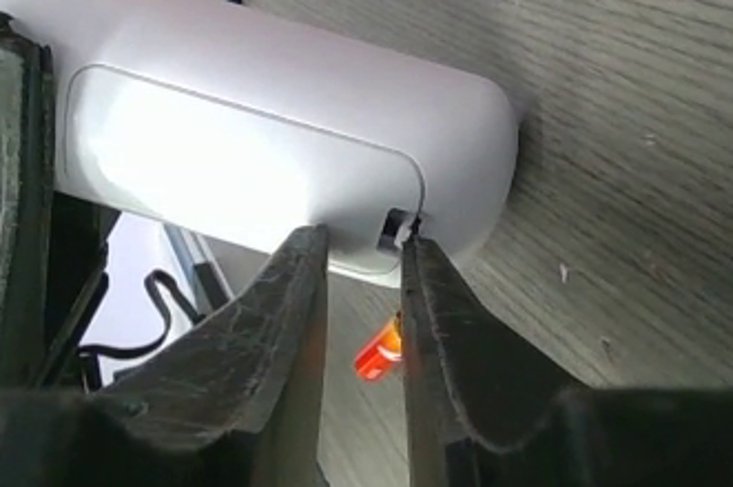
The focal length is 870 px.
Query: In this wrist-cam shot, is the remote control at (262, 116) right of the fingers?
Result: No.
Query: How far does the hand have to reach forward to get level with the remote control at (262, 116) in meters?
Result: ~0.01 metres.
